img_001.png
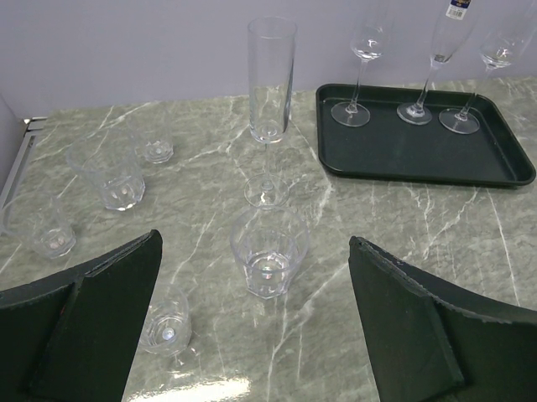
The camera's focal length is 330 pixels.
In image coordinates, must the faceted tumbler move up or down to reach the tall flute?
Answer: Up
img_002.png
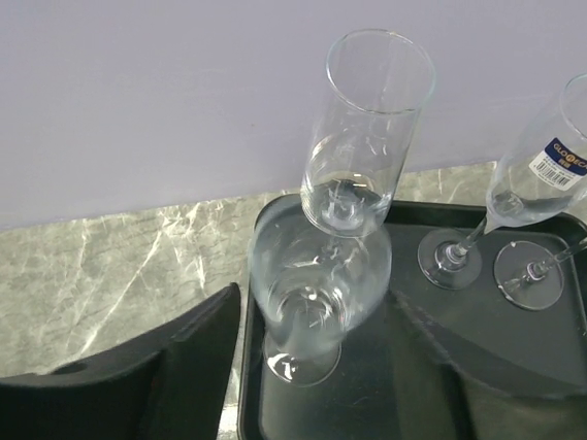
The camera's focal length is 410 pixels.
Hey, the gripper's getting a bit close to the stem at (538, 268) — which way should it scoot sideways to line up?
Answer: Right
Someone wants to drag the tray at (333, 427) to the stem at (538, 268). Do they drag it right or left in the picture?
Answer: Right
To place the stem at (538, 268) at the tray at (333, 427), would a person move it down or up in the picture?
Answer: Down
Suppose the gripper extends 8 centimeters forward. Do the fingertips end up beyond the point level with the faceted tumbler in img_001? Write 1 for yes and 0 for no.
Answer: 0
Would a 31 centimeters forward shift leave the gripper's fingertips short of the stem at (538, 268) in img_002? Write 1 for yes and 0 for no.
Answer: 0
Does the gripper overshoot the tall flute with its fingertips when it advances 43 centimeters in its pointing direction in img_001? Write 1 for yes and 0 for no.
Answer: 1
